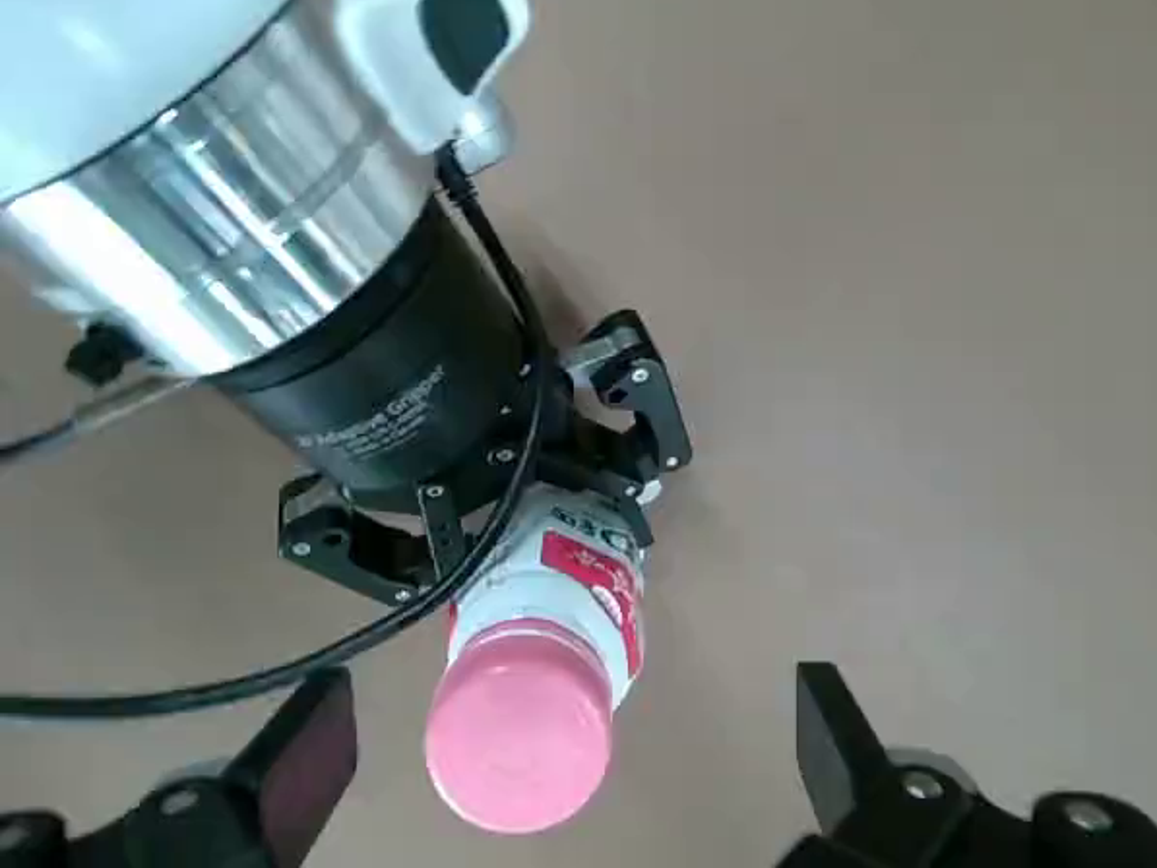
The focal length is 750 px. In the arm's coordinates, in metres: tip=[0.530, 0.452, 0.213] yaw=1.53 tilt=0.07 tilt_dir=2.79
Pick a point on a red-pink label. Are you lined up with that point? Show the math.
Red-pink label: at (605, 576)
Spot straight below the gripper: (587, 606)
Error right in the image ≈ 0.005 m
Error up in the image ≈ 0.001 m
Image right, in the arm's axes = (cos(yaw), sin(yaw)) = (cos(1.53), sin(1.53)) = (0.041, 0.999)
Image up, in the arm's axes = (-sin(yaw), cos(yaw)) = (-0.999, 0.041)
Move = error right × image right + error up × image up = 0.005 × (0.041, 0.999) + 0.001 × (-0.999, 0.041) = (-0.001, 0.005) m
Target = tip + move = (0.530, 0.452) + (-0.001, 0.005) = (0.529, 0.457) m
Length of the move = √((-0.001)² + 0.005²) = 0.005 m
Lined up (within 0.02 m)? 0.005 < 0.02, so yes
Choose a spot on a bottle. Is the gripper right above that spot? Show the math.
Bottle: at (545, 644)
Spot straight below the gripper: (587, 606)
Error right in the image ≈ -0.009 m
Error up in the image ≈ -0.001 m
Image right, in the arm's axes = (cos(yaw), sin(yaw)) = (cos(1.53), sin(1.53)) = (0.041, 0.999)
Image up, in the arm's axes = (-sin(yaw), cos(yaw)) = (-0.999, 0.041)
Move = error right × image right + error up × image up = -0.009 × (0.041, 0.999) + (-0.001) × (-0.999, 0.041) = (0.001, -0.009) m
Target = tip + move = (0.530, 0.452) + (0.001, -0.009) = (0.531, 0.443) m
Length of the move = √(0.001² + (-0.009)²) = 0.009 m
Lined up (within 0.02 m)? 0.009 < 0.02, so yes
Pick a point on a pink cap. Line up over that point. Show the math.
Pink cap: at (518, 723)
Spot straight below the gripper: (587, 606)
Error right in the image ≈ -0.014 m
Error up in the image ≈ -0.016 m
Image right, in the arm's axes = (cos(yaw), sin(yaw)) = (cos(1.53), sin(1.53)) = (0.041, 0.999)
Image up, in the arm's axes = (-sin(yaw), cos(yaw)) = (-0.999, 0.041)
Move = error right × image right + error up × image up = -0.014 × (0.041, 0.999) + (-0.016) × (-0.999, 0.041) = (0.015, -0.015) m
Target = tip + move = (0.530, 0.452) + (0.015, -0.015) = (0.545, 0.437) m
Length of the move = √(0.015² + (-0.015)²) = 0.021 m
Already lined up (within 0.02 m)? 0.021 ≥ 0.02, so no
